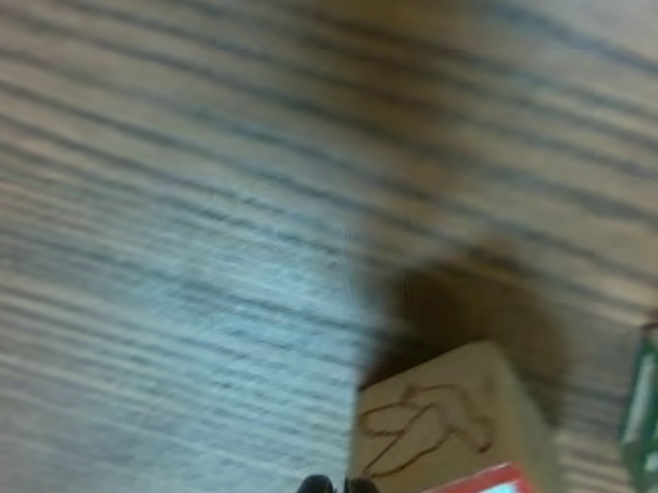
how far away is pixel (157, 224) from the camera in this shot
(Unit: mm) 111
Could you estimate how far pixel (633, 78) is from the camera? (Unit: mm) 93
What distance separates pixel (314, 149) from the camera? (Unit: mm) 102
